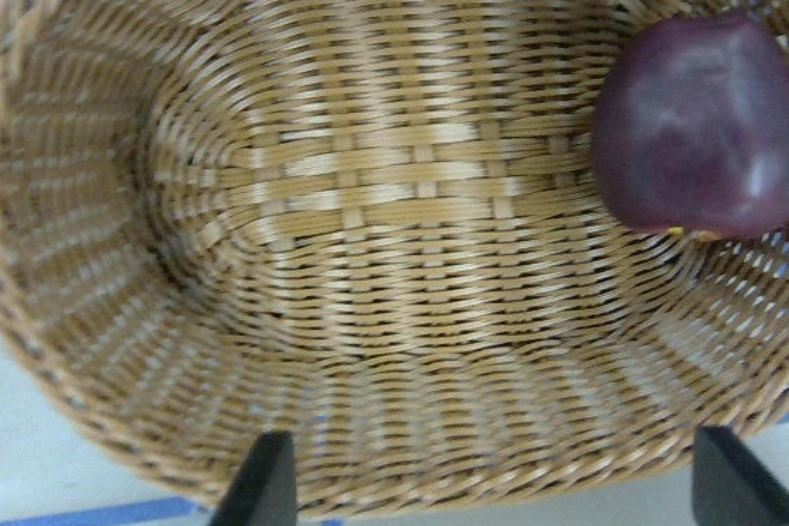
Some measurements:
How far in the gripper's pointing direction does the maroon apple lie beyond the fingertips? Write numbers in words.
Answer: Eight centimetres.
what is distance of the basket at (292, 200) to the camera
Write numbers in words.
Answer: Twenty-nine centimetres.
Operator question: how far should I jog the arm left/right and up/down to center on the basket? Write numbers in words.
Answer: Eight centimetres left, five centimetres up.
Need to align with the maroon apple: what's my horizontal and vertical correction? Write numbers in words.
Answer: Eight centimetres right, eight centimetres up.
